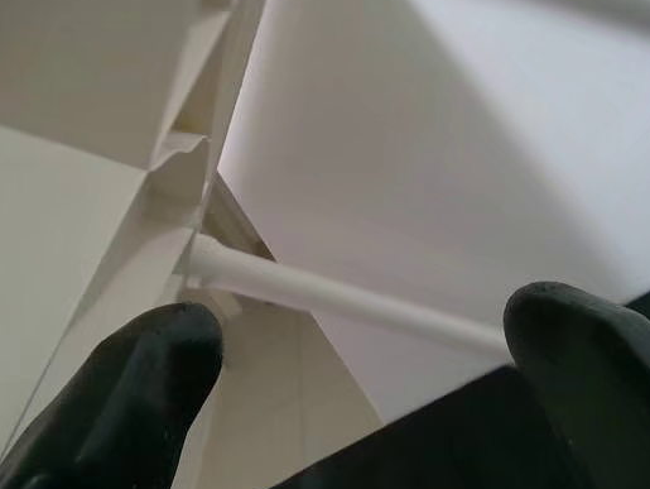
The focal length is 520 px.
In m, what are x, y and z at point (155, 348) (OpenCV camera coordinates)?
(-0.026, 0.016, 0.077)

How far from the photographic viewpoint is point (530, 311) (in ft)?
0.316

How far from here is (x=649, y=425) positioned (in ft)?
0.223

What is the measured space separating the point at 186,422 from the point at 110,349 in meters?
0.024

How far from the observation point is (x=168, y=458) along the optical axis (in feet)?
0.262

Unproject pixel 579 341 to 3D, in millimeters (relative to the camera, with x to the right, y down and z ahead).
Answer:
(40, 15, 83)

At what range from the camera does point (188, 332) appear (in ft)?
0.284

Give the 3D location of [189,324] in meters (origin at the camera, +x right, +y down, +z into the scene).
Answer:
(-0.023, 0.014, 0.087)

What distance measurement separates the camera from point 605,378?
7.6 cm

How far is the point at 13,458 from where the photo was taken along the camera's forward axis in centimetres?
6.2

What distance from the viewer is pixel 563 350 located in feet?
0.285

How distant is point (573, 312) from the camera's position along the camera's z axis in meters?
0.084

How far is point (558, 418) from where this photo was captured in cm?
8.8
